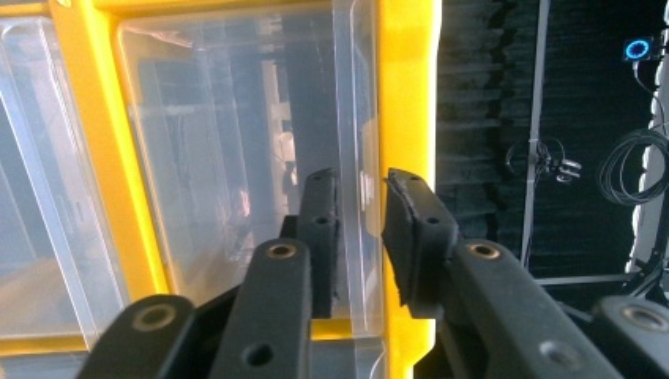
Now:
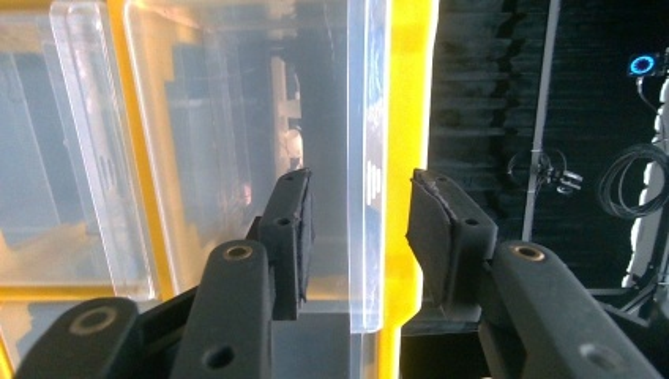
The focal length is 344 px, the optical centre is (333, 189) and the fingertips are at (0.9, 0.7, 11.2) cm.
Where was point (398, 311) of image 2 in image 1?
[410, 351]
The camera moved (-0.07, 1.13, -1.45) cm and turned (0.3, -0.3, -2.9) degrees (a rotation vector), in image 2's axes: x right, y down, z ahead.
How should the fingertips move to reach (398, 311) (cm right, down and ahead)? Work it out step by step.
Same point in image 1: (410, 351)
Lens distortion: small
Without the rotation = (410, 351) rotated by (-0.3, 0.3, 2.9) degrees = (404, 357)
Parallax in y = 357 - 311 = 46 px
Pixels from centre = 357 - 189 = 168 px
Depth = (focal length * move down - pixels from centre * move ahead) / parallax = (344 * 1.13 - 168 * (-1.45)) / 46 = (388.72 - (-243.6)) / 46 = 632.32 / 46 = 13.7 cm
Right of the camera = (x - centre x) * depth / focal length = (398 - 333) * 13.7 / 344 = 2.6 cm
Down from the camera = (y - centre y) * depth / focal length = (311 - 189) * 13.7 / 344 = 4.9 cm
From the fingertips = (right, down, depth) - fingertips = (2.6, 4.9, 13.7) - (0.9, 0.7, 11.2) = (1.7, 4.2, 2.5) cm
Would the fingertips close on that exact spot? no
